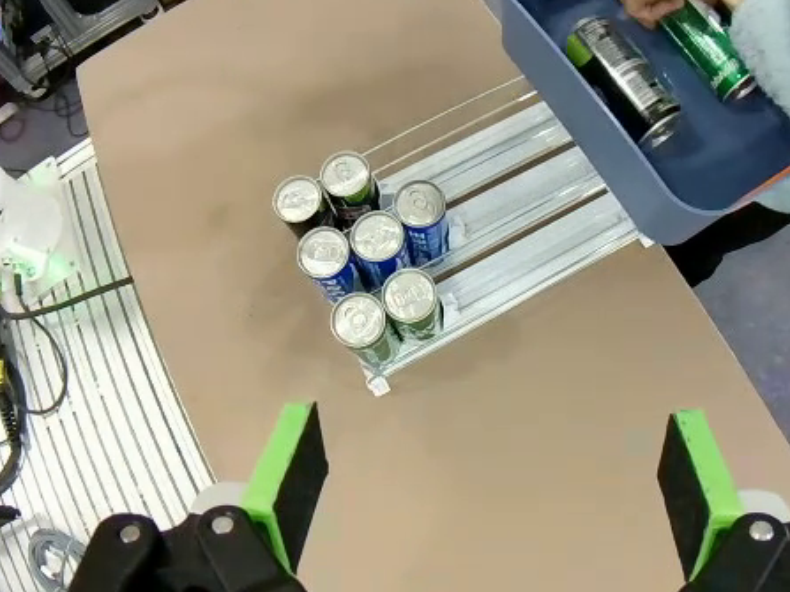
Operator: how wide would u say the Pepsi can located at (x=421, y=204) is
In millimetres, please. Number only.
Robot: 45
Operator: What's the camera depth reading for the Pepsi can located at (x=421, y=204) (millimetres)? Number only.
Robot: 617
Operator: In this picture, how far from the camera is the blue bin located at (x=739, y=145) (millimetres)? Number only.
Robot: 551
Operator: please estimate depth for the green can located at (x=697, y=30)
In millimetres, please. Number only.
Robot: 528
